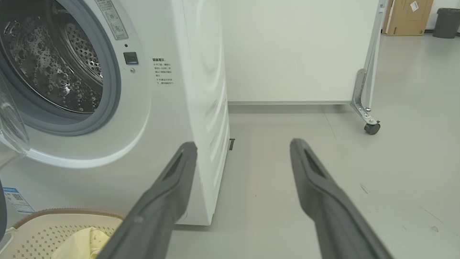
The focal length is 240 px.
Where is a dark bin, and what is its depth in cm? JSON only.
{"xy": [449, 15], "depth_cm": 247.4}
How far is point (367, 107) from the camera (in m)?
1.11
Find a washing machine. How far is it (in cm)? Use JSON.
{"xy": [93, 17], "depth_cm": 36.9}
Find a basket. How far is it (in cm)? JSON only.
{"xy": [39, 232], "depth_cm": 51.3}
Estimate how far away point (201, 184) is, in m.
0.52
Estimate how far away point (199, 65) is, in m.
0.48
